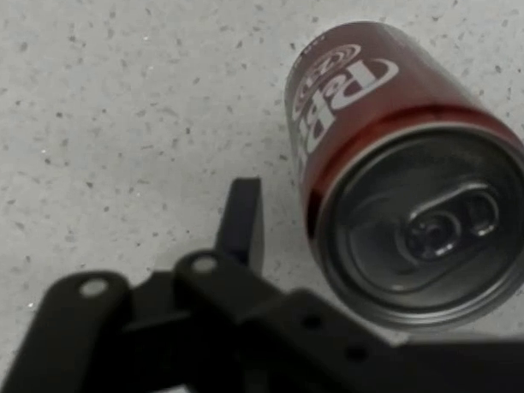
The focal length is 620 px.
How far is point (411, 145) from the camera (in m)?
0.135
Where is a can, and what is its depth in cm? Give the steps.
Pixel: (423, 193)
Opposite edges: (304, 222), (503, 123)
Span in the image = √((503 − 304)² + (222 − 123)²) = 222 px
Actual span ≈ 5.0 cm
Depth = focal length × actual span / span in the image = 620 × 5.0 / 222 = 14.0 cm
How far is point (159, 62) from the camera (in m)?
0.227
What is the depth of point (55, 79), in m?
0.225
